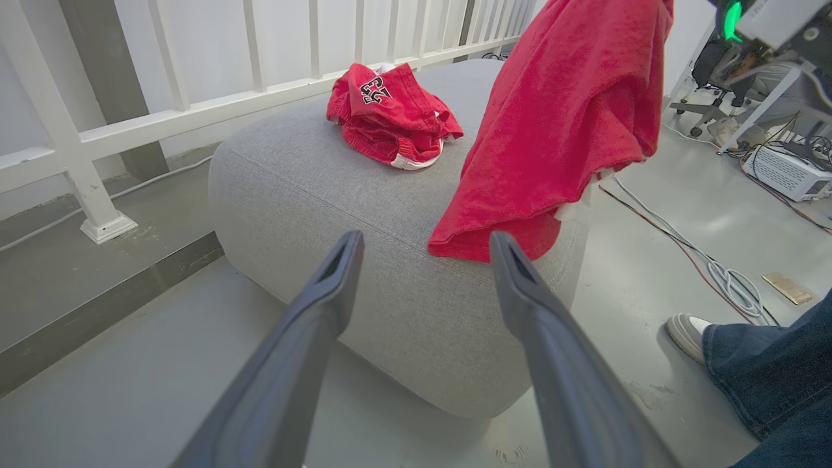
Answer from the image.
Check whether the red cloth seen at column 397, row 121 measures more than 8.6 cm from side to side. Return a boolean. True
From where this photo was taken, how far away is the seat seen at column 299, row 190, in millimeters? 396 mm.
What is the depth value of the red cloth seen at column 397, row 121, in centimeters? 37.4 cm.
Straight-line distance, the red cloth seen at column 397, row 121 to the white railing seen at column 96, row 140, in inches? 21.3 in.
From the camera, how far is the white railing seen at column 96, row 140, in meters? 0.517 m.
